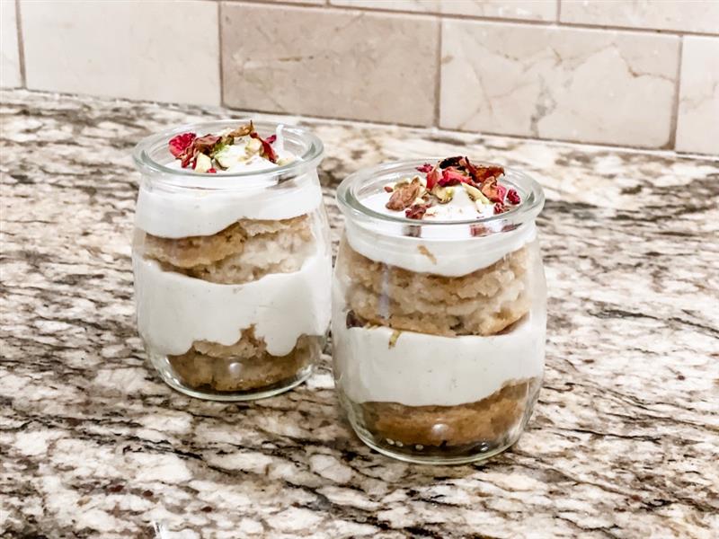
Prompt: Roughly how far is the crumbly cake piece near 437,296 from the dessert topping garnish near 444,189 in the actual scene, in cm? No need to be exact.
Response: 4cm.

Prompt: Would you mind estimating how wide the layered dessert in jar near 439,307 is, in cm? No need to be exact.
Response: 7cm.

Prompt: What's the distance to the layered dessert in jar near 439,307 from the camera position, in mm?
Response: 504mm.

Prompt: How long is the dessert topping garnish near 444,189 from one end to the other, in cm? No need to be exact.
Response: 4cm.

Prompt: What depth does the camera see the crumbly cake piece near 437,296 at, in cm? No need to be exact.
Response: 50cm.

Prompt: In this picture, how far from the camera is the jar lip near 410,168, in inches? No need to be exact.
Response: 22in.

